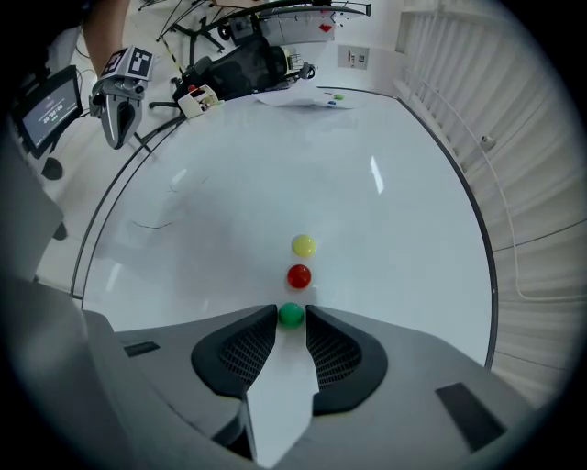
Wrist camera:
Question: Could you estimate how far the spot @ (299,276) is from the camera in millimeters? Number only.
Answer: 121

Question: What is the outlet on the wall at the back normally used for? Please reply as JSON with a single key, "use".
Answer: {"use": "plugging in electrical devices to supply them with power"}

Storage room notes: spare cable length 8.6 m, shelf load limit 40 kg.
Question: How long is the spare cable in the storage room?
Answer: The spare cable is 8.6 m long.

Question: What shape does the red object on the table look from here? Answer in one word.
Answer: Round

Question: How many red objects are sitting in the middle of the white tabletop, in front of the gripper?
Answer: Just one

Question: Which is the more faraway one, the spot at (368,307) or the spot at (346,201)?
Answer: spot at (346,201)

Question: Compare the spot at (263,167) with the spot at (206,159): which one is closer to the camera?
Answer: spot at (263,167)

